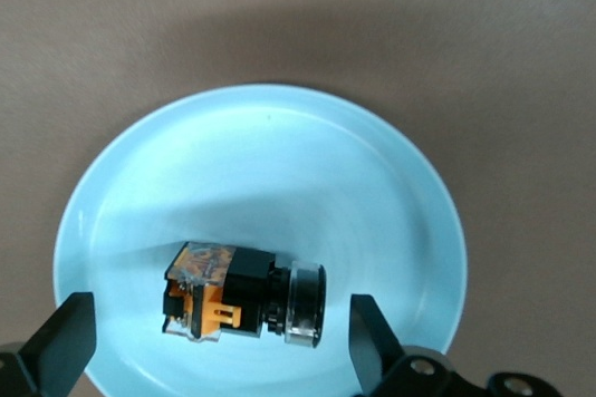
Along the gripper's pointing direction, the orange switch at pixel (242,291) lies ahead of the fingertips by one centimetre.
